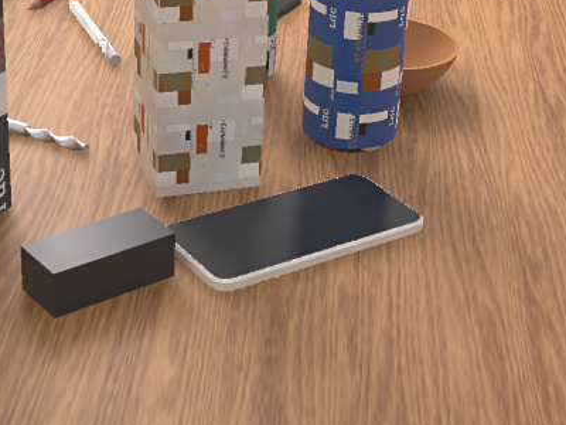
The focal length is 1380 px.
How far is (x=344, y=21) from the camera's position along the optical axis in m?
0.881

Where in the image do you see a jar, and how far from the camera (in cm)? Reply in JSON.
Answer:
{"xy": [357, 33], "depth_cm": 88.3}

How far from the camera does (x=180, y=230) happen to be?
2.663 feet

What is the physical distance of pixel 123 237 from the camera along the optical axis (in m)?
0.762

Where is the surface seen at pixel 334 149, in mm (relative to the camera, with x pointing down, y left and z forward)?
(-42, -35, 930)

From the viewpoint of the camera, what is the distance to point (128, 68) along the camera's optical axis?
1034 mm

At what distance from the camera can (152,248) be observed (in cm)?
76.3

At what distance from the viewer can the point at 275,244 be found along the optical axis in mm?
803

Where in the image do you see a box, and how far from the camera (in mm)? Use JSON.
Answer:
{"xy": [201, 21], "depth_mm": 812}

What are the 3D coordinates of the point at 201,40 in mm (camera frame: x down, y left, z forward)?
(-102, 48, 818)

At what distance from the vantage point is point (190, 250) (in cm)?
79.3

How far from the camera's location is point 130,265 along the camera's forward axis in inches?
29.84

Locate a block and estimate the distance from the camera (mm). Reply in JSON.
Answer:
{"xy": [96, 261], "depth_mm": 741}
